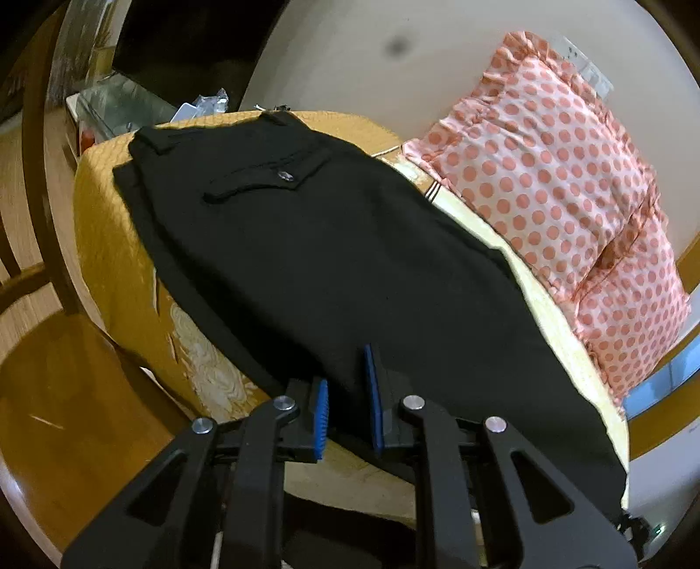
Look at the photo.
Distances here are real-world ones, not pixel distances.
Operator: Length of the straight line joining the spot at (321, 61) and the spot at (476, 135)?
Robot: Around 47.7 centimetres.
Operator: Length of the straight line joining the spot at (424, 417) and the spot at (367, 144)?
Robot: Around 42.2 centimetres.
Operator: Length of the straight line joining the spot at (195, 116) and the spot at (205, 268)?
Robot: Around 61.2 centimetres.
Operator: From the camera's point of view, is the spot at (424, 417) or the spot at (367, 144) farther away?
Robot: The spot at (367, 144) is farther.
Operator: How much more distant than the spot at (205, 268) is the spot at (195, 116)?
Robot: Roughly 35.9 centimetres farther from the camera.
